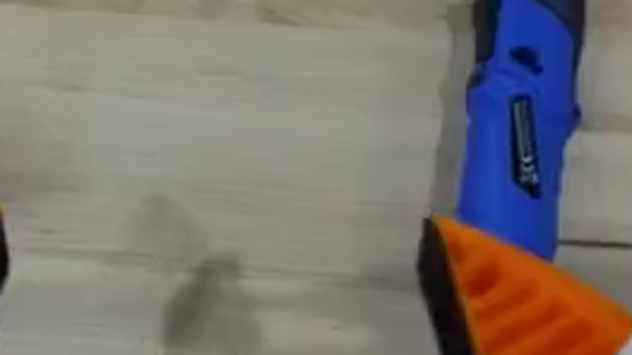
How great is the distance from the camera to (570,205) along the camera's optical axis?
47.2 centimetres

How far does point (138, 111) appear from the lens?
1.521 feet

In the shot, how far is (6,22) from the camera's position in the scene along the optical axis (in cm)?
46.6

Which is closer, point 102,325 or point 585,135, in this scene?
point 102,325

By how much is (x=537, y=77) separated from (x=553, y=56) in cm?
1.5

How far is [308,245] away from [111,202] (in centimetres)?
10.6

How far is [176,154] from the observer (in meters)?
0.461

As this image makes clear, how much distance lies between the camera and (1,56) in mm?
463

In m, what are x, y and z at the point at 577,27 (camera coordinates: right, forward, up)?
(0.126, 0.455, 0.074)

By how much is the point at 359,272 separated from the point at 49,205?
16.6cm

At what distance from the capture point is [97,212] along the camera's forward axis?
0.454m

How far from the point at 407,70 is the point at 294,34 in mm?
63

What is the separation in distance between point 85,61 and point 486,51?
0.208 m

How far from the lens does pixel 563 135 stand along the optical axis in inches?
17.35

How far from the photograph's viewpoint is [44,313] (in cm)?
44.3

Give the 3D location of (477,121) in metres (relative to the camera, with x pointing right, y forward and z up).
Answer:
(0.076, 0.442, 0.027)

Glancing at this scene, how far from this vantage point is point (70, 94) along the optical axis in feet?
1.518

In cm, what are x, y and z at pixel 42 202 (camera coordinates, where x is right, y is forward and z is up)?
(-14.5, 45.2, -1.3)

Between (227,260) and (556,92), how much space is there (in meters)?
0.180
